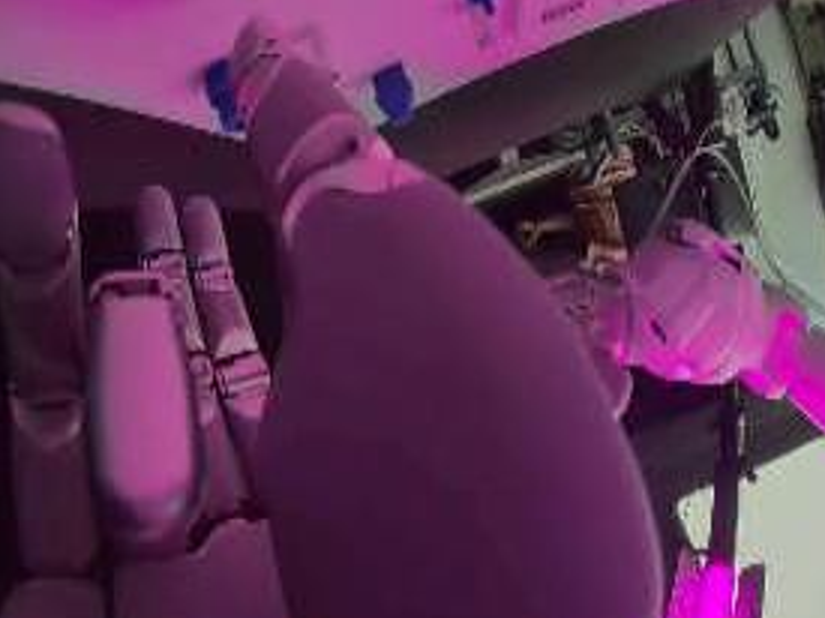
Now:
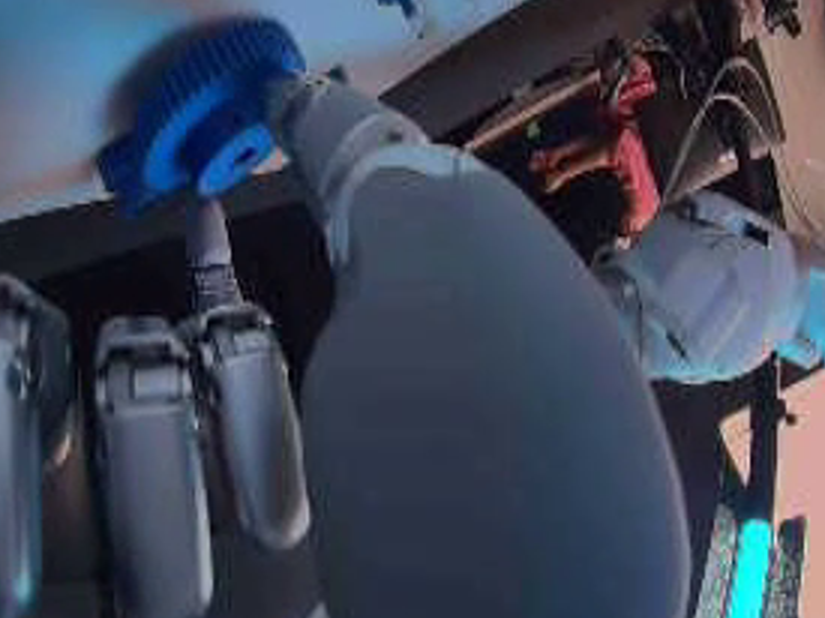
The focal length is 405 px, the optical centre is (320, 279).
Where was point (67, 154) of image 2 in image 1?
[194, 55]
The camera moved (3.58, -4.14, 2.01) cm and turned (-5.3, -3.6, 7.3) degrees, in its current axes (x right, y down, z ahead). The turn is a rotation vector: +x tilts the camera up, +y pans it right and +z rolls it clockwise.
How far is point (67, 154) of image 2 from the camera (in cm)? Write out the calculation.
Same point in image 1: (194, 55)
Lens distortion: too large to triangulate
Depth by eye ≈ 11.6 cm
